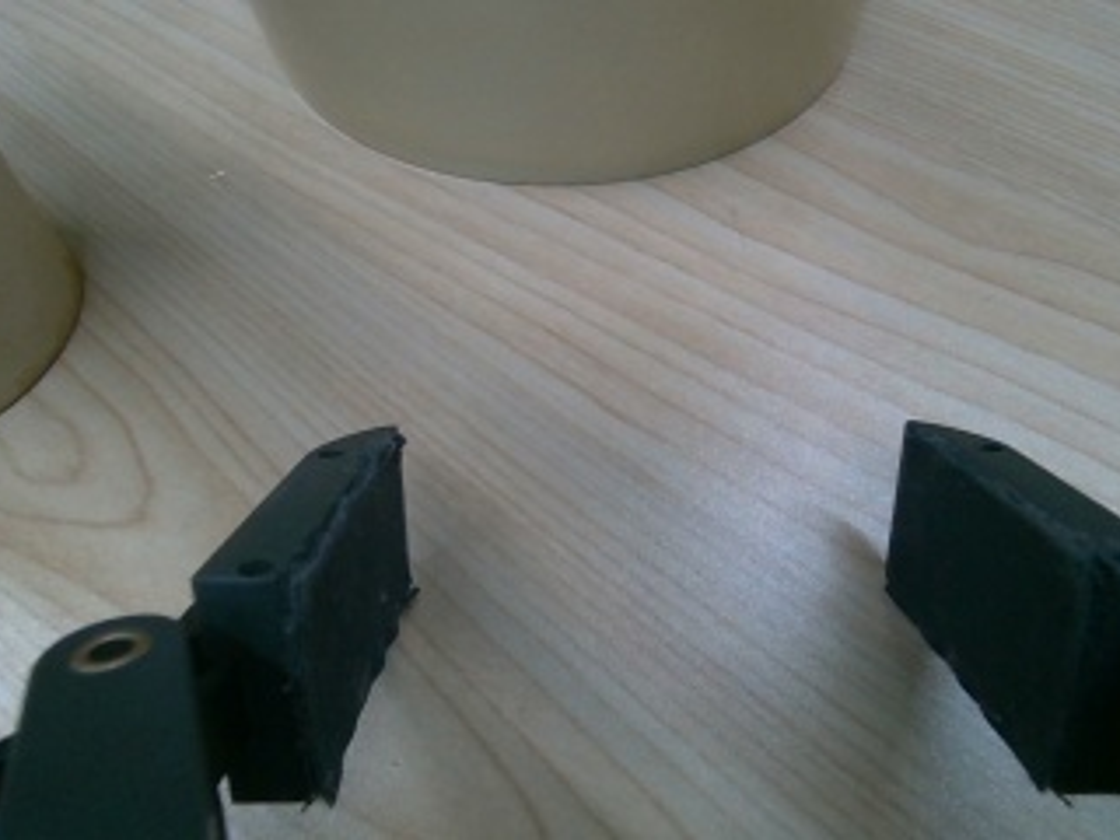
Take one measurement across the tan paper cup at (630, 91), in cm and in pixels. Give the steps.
Real size ≈ 10.2 cm
Opposite edges: (302, 91), (820, 91)
Size in pixels = 820 − 302 = 518 px
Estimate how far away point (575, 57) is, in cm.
12.1
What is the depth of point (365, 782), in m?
0.092
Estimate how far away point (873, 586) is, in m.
0.104
